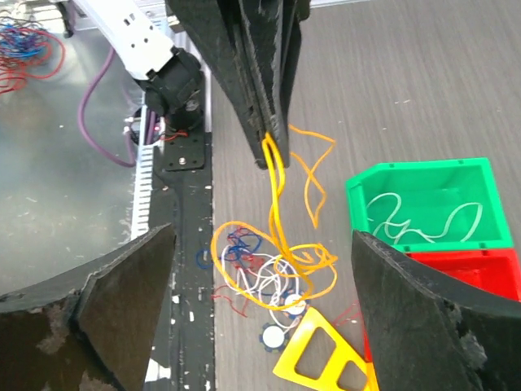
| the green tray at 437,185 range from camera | 508 millimeters |
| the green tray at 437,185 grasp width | 119 millimeters |
